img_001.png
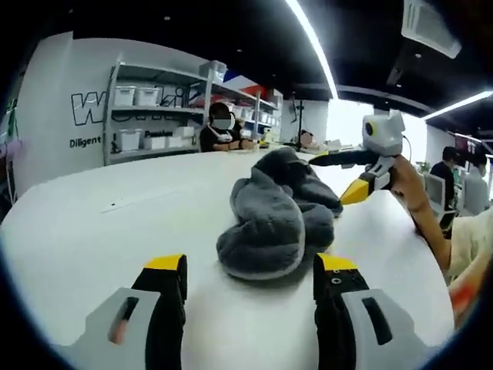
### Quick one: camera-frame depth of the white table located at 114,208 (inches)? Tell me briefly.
It's roughly 9.4 in from the lens.

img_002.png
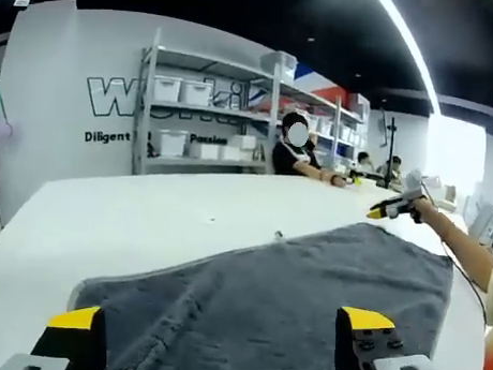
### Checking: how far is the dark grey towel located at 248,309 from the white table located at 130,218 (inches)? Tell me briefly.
That's roughly 13.5 in.

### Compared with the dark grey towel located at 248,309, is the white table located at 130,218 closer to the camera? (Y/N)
N

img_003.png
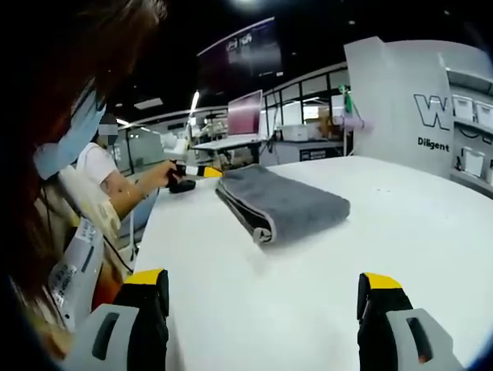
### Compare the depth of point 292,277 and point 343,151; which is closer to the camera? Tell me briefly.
Closer: point 292,277

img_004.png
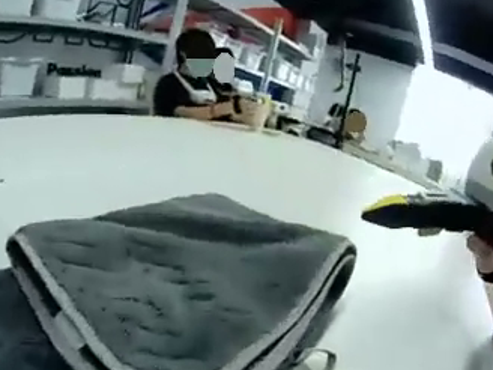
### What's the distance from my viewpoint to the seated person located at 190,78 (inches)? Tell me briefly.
It's 65.4 in away.

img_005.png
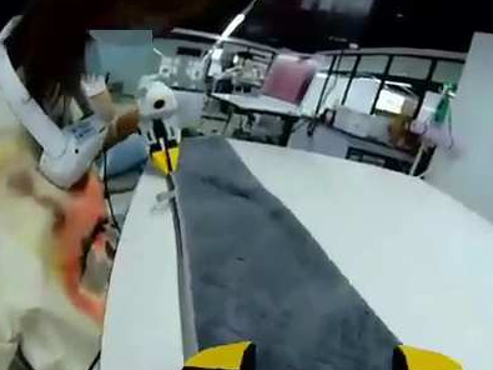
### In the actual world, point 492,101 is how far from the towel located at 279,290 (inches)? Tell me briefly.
Approximately 120.2 in.

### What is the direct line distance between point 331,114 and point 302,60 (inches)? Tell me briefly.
~73.0 in

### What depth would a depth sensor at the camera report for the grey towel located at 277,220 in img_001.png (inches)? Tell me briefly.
Looks like 5.9 in.

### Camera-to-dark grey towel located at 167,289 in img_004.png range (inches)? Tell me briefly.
That's 6.5 in.

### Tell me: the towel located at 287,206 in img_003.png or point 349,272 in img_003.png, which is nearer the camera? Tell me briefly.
Point 349,272 in img_003.png is the nearer one.

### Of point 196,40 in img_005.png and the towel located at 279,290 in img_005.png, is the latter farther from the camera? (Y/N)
N

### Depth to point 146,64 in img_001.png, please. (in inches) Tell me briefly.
Approximately 67.8 in.

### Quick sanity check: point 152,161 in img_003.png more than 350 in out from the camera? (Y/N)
N

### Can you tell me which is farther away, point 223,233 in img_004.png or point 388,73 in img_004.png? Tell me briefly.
Looks like point 388,73 in img_004.png.

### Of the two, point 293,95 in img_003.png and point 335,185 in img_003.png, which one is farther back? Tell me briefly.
That would be point 293,95 in img_003.png.

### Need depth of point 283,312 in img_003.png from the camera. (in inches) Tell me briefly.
It's roughly 5.2 in from the lens.

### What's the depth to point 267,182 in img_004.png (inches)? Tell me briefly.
The depth is 23.6 in.

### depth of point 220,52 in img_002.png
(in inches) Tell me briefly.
That's 109.5 in.

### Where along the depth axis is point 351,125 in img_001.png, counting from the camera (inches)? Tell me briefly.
It's about 190.7 in away.

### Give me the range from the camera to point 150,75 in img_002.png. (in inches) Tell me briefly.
The camera is 69.1 in from point 150,75 in img_002.png.

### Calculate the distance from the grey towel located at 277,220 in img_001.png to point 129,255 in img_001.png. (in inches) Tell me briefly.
Around 7.0 in, point to point.

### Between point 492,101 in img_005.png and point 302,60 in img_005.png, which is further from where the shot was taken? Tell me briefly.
Point 492,101 in img_005.png, I'd say.

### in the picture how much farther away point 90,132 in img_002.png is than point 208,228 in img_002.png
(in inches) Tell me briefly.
Something like 62.0 in.

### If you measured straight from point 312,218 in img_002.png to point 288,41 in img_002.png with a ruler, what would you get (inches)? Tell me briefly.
Approximately 135.4 in.

